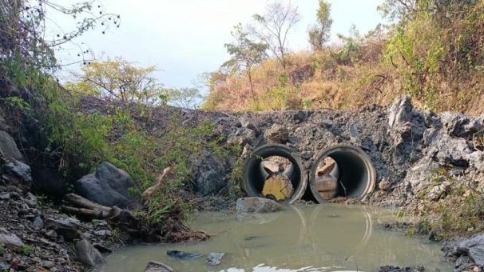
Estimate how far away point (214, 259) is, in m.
5.484
